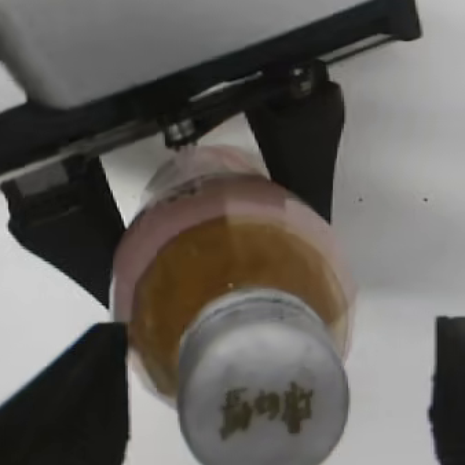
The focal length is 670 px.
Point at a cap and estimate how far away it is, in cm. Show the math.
Location: (263, 390)
Edge pixels: (180, 388), (347, 388)
Apparent size = 347 - 180 = 167 px
Actual size ≈ 2.5 cm
Depth = focal length * actual size / apparent size = 670 * 2.5 / 167 = 10.0 cm
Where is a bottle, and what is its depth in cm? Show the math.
Location: (253, 256)
Edge pixels: (143, 383), (336, 247)
Apparent size = sqrt((336 - 143)^2 + (383 - 247)^2) = 236 px
Actual size ≈ 5.1 cm
Depth = focal length * actual size / apparent size = 670 * 5.1 / 236 = 14.5 cm
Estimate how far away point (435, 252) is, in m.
0.33
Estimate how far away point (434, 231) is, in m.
0.33
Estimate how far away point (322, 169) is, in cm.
18.9
